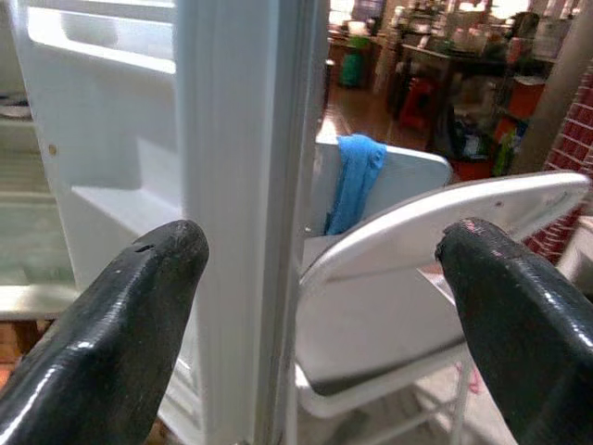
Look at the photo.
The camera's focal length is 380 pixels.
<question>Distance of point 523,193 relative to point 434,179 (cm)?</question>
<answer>47.0 cm</answer>
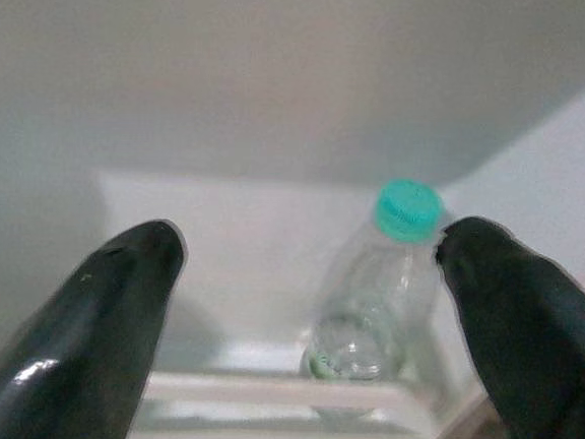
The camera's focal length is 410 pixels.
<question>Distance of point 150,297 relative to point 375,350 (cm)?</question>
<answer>20.5 cm</answer>
